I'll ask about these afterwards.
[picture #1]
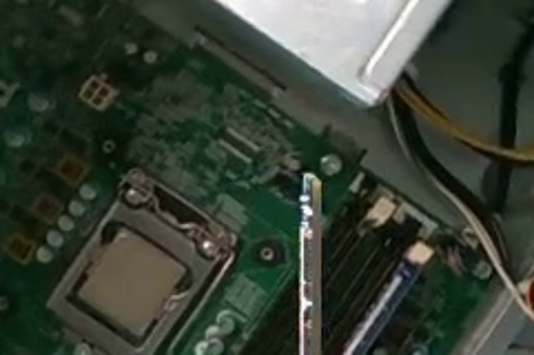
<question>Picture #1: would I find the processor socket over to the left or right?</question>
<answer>left</answer>
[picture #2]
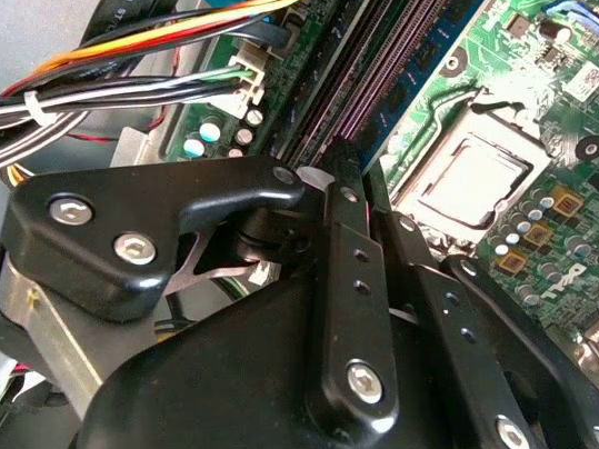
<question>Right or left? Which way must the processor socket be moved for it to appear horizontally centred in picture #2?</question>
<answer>left</answer>
